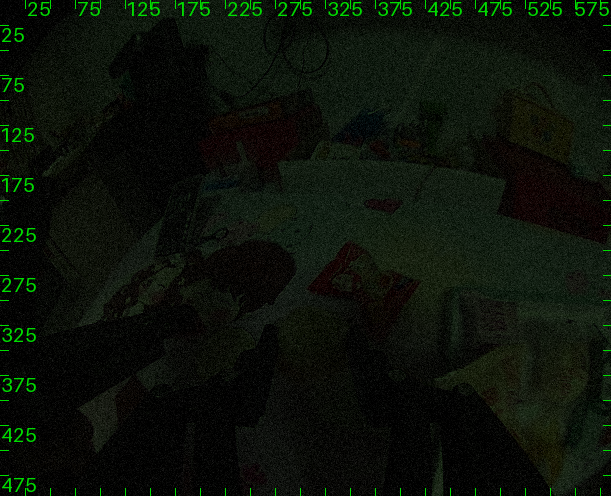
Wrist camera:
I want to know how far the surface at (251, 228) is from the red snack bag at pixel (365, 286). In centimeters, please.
Approx. 21 centimeters.
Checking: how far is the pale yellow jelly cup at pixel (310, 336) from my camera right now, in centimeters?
Approx. 11 centimeters.
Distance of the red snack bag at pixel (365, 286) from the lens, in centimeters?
Approx. 19 centimeters.
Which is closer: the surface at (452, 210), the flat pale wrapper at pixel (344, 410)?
The flat pale wrapper at pixel (344, 410).
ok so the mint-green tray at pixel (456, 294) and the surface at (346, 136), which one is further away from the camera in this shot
The surface at (346, 136).
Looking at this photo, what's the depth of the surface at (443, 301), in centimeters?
Approx. 20 centimeters.
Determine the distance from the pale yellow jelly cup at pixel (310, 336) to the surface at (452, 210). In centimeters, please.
Approx. 30 centimeters.
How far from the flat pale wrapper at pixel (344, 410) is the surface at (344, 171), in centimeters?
Approx. 34 centimeters.
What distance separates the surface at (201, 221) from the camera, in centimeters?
Approx. 38 centimeters.
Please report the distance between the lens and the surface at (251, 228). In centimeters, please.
Approx. 34 centimeters.
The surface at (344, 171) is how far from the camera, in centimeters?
Approx. 36 centimeters.
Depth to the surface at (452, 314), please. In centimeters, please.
Approx. 16 centimeters.
